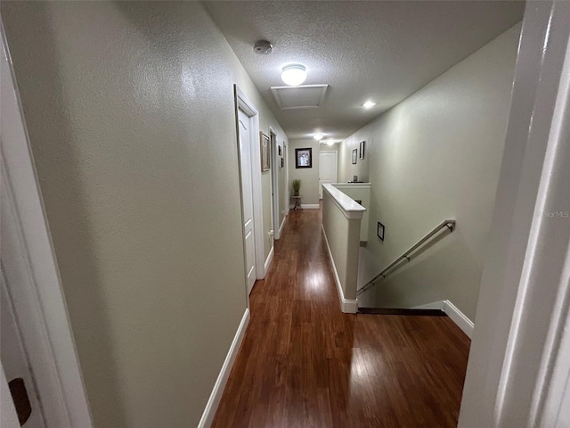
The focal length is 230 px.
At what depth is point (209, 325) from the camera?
1.28 metres

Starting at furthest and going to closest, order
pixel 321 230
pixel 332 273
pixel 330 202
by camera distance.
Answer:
pixel 321 230 → pixel 330 202 → pixel 332 273

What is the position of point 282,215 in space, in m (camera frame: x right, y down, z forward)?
(-0.05, 0.03, 5.45)

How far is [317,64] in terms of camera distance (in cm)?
196

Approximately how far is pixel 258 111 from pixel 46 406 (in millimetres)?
2655

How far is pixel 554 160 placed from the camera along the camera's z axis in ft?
1.11

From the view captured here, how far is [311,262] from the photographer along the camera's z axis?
3.42 m

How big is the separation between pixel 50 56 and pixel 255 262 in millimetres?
2501

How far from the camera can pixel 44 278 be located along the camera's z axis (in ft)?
1.35

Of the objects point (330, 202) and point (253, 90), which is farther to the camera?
point (330, 202)

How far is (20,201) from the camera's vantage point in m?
0.38

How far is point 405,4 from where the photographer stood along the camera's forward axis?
126cm

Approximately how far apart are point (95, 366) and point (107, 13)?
3.05 ft

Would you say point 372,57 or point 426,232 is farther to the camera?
point 426,232

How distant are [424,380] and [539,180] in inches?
67.0

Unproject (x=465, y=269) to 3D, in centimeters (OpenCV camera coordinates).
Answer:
(152, 47, 193)

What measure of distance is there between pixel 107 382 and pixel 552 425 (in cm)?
95

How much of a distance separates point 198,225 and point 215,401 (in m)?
1.05

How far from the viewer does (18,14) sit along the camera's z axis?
42cm

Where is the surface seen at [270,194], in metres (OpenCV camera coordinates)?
(-0.23, -0.30, 3.56)

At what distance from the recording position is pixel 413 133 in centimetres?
296

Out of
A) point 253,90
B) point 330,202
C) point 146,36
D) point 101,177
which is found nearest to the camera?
point 101,177

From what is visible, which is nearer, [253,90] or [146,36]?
[146,36]
